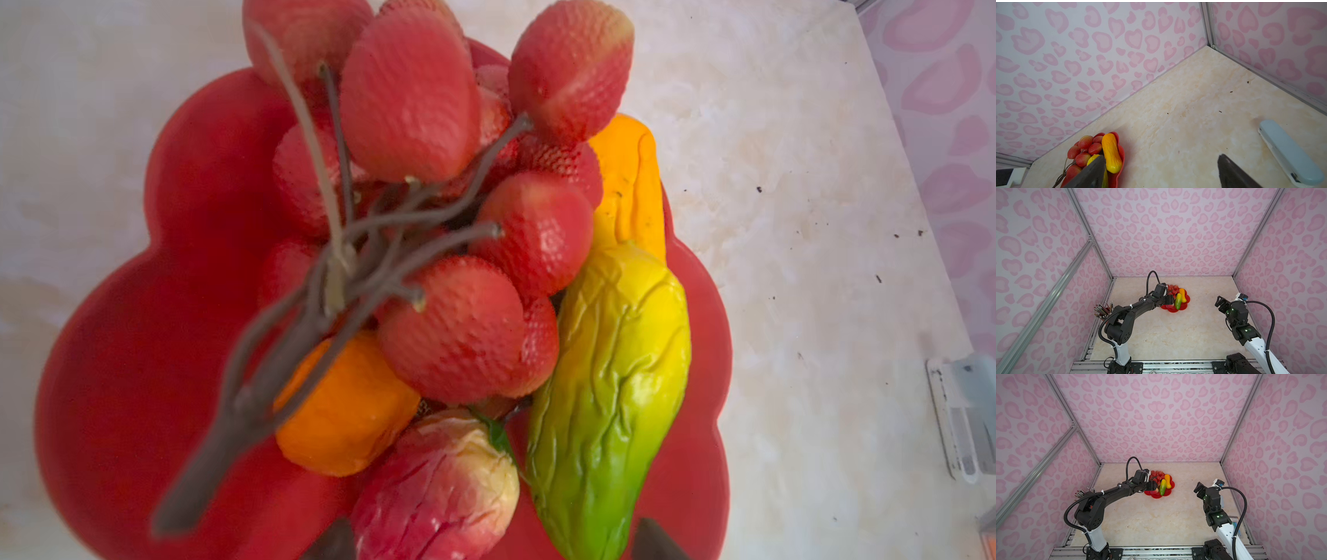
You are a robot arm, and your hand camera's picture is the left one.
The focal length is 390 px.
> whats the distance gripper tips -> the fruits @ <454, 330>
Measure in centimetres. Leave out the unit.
4.8
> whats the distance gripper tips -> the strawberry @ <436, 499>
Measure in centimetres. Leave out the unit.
4.5
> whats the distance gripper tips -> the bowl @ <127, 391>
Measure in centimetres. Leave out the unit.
11.0
